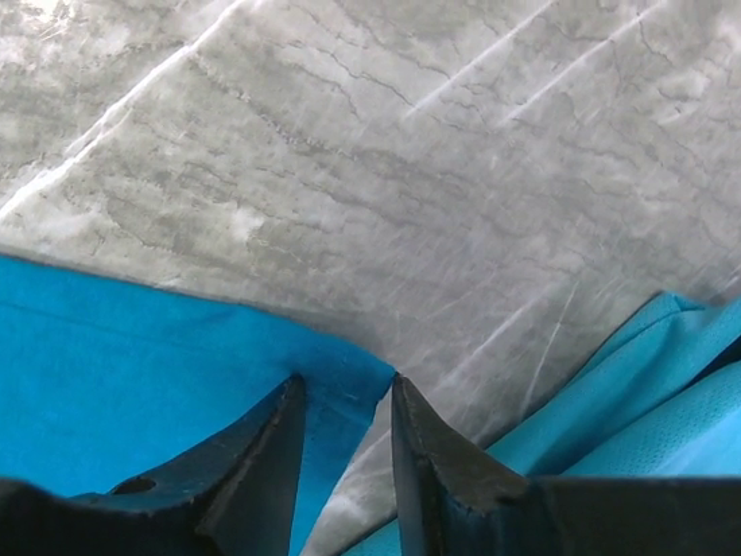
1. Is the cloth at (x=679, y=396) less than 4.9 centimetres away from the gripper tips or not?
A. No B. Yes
A.
